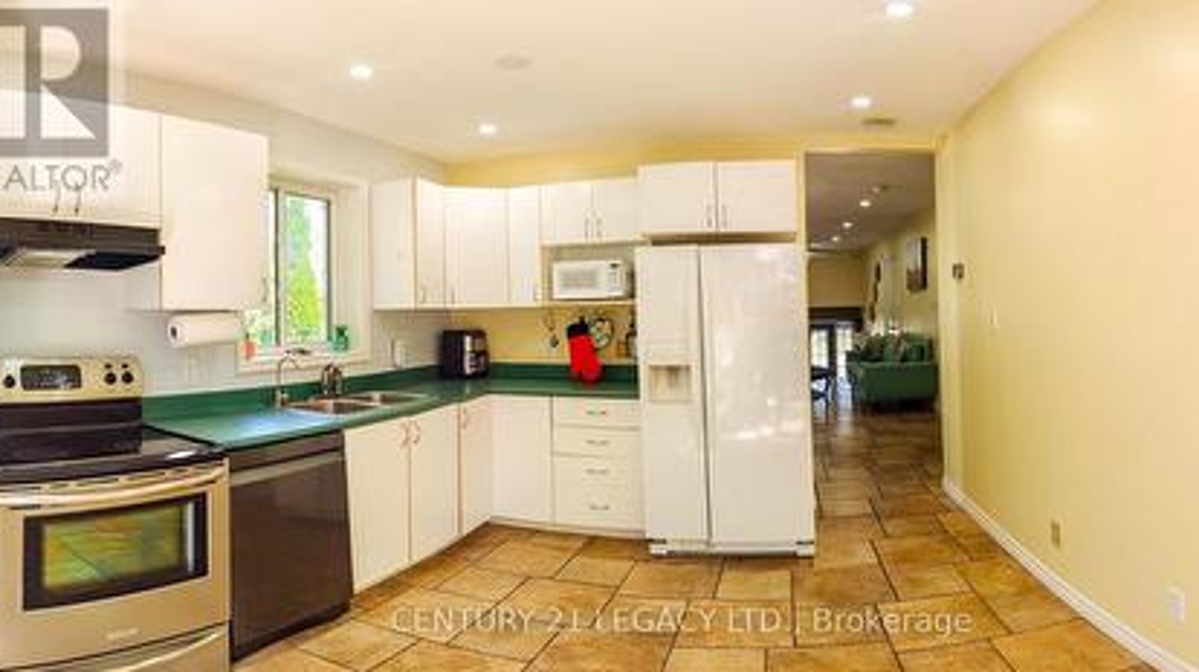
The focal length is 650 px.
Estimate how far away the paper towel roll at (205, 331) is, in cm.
275.6
